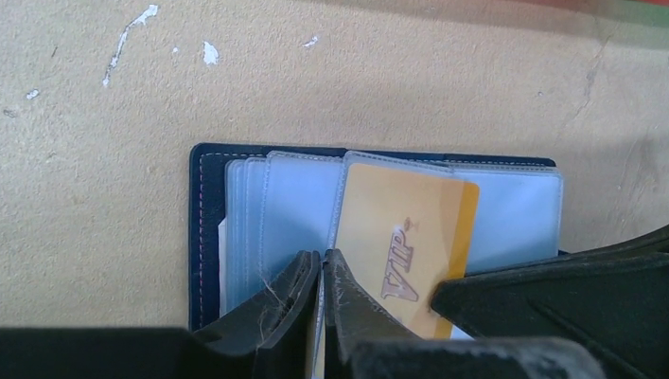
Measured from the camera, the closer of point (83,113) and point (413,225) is point (83,113).
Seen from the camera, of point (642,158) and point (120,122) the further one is point (642,158).
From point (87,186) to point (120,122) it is 2.2 cm.
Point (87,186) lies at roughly 12.8 cm from the camera.
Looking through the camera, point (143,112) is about 13.2 cm away.
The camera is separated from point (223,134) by 14.2 cm.
